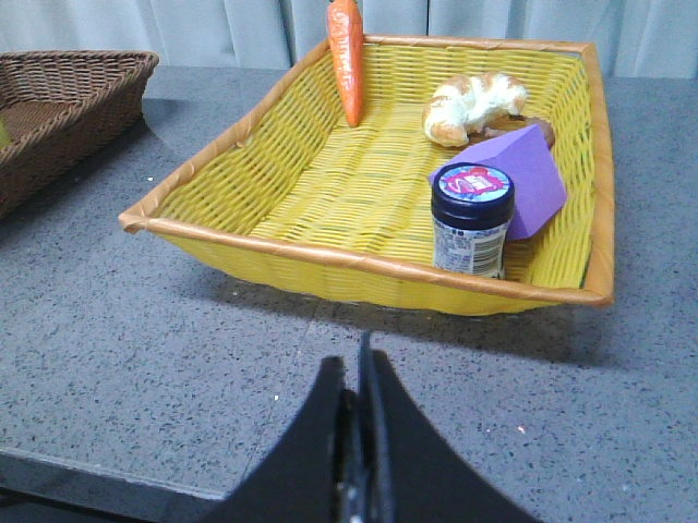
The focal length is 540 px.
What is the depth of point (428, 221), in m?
0.429
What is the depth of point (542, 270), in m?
0.345
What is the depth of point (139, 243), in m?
0.439
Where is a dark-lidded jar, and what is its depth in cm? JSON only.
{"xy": [471, 218], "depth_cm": 30.4}
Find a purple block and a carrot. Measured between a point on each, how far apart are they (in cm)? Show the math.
Purple block: pixel (524, 180), depth ≈ 35.3 cm
Carrot: pixel (347, 56), depth ≈ 56.2 cm
Gap across the image ≈ 19.4 cm
Depth gap = 56.2 - 35.3 = 20.9 cm
Distance = √(gap across the image² + depth gap²) = √(19.4² + 20.9²) = 28.5 cm
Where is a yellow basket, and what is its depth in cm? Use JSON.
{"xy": [328, 196], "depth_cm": 46.7}
